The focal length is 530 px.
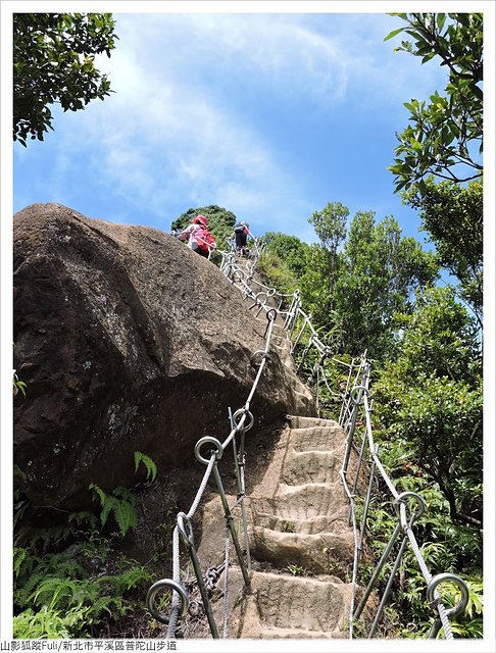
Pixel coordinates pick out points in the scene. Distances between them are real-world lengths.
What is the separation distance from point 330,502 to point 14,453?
258 cm

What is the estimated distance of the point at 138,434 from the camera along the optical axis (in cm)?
446

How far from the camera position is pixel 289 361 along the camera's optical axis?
766 centimetres

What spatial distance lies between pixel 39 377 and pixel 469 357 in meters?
4.70

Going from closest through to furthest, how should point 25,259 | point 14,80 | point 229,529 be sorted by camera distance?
point 229,529 < point 25,259 < point 14,80

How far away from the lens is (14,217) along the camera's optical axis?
14.2 feet

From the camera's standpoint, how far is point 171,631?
165 centimetres

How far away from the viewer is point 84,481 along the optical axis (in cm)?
410

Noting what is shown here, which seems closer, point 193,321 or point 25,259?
point 25,259

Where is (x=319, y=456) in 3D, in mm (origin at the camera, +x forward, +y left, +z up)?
(5109, -696, -1259)

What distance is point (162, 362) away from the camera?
15.2ft

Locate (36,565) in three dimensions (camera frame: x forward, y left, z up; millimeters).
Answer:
(3904, 1566, -1770)

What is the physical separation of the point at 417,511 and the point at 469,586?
6.40 feet

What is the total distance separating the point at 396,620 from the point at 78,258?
11.7 ft

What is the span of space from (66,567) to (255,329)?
3.34 meters

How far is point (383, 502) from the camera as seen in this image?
4902mm

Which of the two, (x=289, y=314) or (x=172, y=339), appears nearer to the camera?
(x=172, y=339)

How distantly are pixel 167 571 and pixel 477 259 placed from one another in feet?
24.3

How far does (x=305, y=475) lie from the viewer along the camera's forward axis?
16.6 ft

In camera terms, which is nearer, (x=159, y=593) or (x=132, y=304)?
(x=159, y=593)

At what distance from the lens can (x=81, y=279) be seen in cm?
416

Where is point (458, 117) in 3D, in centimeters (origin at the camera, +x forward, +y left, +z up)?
(391, -156, 155)

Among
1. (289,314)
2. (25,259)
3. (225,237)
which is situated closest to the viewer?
(25,259)
